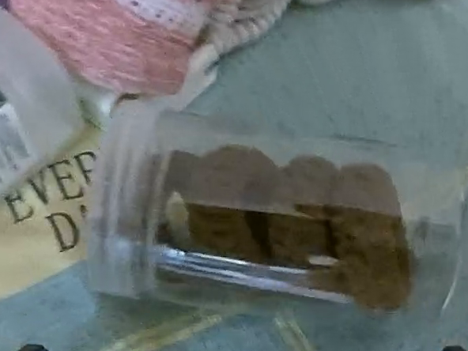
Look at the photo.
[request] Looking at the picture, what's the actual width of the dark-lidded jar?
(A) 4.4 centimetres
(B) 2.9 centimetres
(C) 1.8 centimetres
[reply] (A)
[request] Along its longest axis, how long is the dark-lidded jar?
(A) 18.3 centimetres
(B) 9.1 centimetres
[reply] (B)
